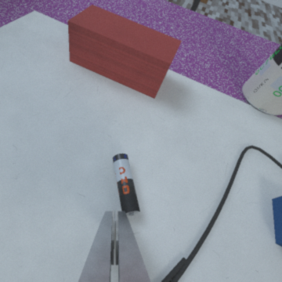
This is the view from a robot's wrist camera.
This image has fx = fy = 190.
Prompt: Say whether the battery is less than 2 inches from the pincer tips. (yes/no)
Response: yes

